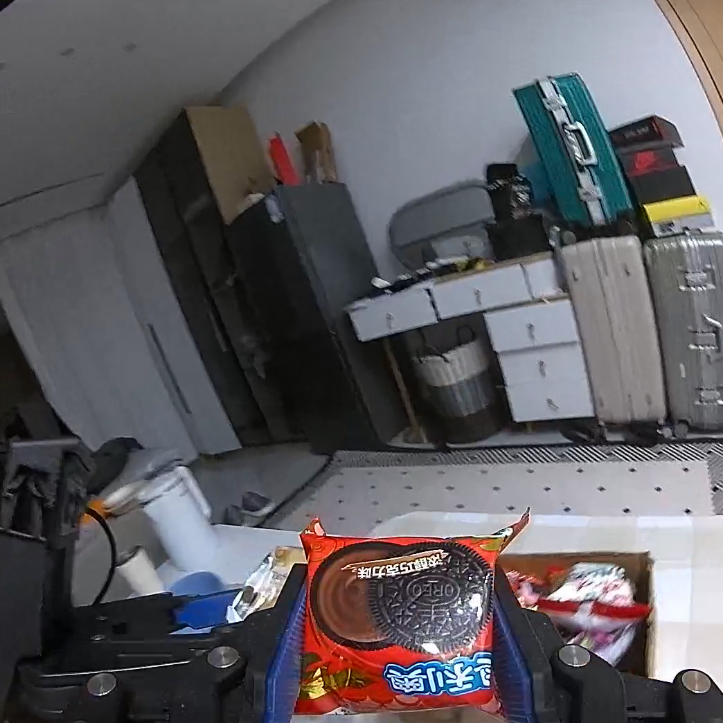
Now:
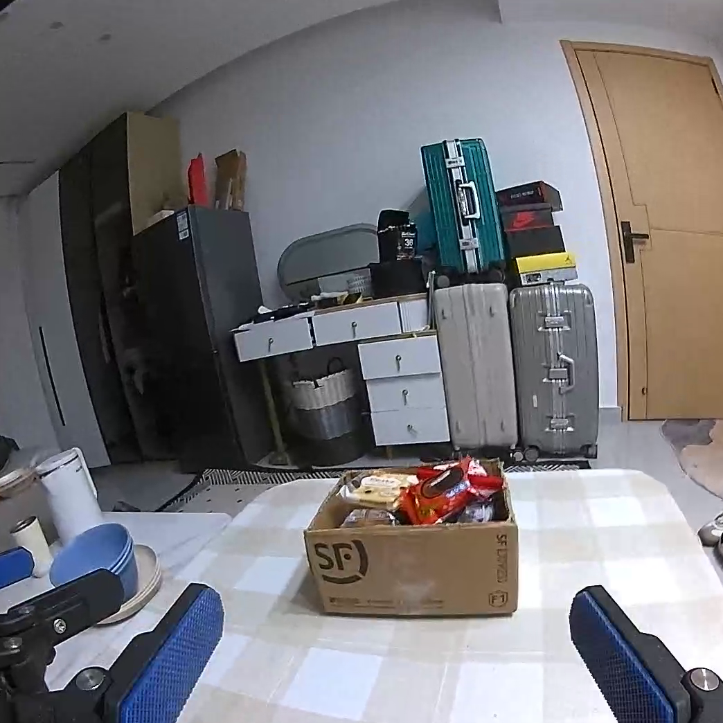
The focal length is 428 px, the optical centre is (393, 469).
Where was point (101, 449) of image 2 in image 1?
[230, 434]
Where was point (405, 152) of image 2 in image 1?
[498, 98]
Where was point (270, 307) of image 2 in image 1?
[385, 278]
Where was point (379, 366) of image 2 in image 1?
[511, 337]
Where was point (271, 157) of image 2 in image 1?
[355, 123]
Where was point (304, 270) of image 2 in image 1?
[415, 233]
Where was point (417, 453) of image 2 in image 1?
[560, 428]
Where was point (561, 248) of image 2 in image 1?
[691, 192]
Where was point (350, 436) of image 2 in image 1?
[486, 412]
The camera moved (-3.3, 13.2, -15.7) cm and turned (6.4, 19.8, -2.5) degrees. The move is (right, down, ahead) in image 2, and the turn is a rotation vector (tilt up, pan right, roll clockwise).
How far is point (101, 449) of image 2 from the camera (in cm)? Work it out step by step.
Match in image 1: (230, 434)
Lens distortion: too large to triangulate
Depth by eye ≈ 285.1 cm
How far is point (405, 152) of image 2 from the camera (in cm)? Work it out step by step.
Match in image 1: (498, 98)
Lens distortion: too large to triangulate
Depth by eye ≈ 190.0 cm
